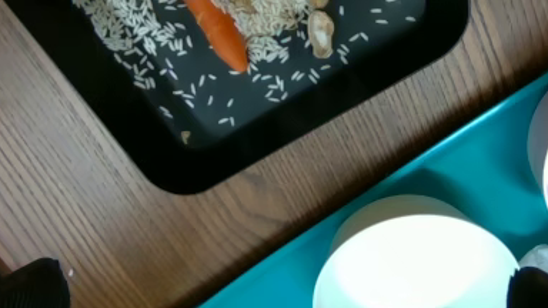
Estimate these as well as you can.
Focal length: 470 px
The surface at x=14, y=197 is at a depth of 31.1 cm.
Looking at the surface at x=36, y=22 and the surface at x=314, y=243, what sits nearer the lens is the surface at x=36, y=22.
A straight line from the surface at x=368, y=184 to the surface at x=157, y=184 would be 12.9 cm long.
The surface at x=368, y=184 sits 29.3 cm from the camera.
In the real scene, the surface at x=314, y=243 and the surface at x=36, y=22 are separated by 20.8 cm, point to point.
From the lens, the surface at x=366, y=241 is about 29.9 cm away.
